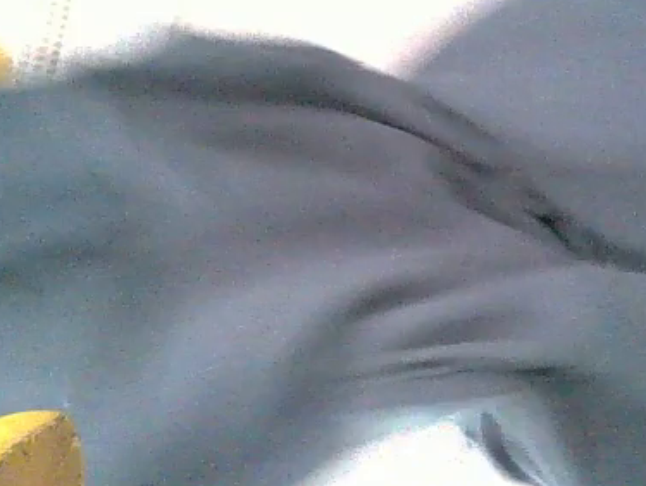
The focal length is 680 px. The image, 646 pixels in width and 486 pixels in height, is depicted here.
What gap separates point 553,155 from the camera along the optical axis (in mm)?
331

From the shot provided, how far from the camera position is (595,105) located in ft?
1.056

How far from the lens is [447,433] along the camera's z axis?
1.163 feet

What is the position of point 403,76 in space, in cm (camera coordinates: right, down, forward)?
(5.1, -10.4, 41.5)

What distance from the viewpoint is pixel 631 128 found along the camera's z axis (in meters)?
0.307

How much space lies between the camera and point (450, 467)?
13.77 inches

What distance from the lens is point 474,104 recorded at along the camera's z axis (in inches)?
14.41

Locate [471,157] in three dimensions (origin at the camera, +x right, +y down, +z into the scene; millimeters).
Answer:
(76, -44, 339)

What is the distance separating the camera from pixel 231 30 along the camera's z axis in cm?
56.4

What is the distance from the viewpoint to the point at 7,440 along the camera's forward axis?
88 mm

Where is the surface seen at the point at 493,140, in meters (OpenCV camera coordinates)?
(0.091, -0.055, 0.351)

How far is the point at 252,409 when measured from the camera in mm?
266

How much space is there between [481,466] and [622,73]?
208mm
